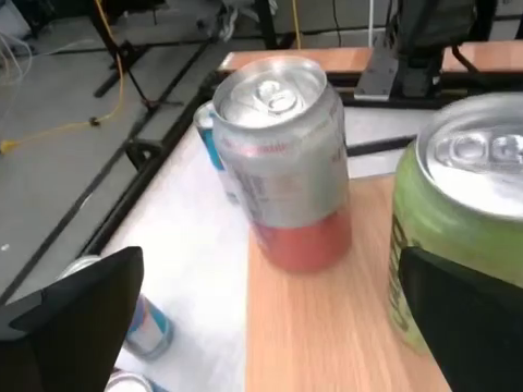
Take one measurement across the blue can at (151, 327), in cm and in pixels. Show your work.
Real span ~ 5.1 cm
Opposite edges: (142, 357), (158, 308)
Apparent span = sqrt((158 - 142)**2 + (357 - 308)**2) = 52 px
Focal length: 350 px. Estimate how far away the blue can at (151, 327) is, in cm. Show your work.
Depth = focal length * real span / apparent span = 350 * 5.1 / 52 = 34.3 cm
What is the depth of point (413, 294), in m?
0.098
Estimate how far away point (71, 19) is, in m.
4.129
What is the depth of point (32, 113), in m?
2.891
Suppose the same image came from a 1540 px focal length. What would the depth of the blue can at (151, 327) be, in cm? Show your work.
Depth = focal length * real span / apparent span = 1540 * 5.1 / 52 = 151.0 cm
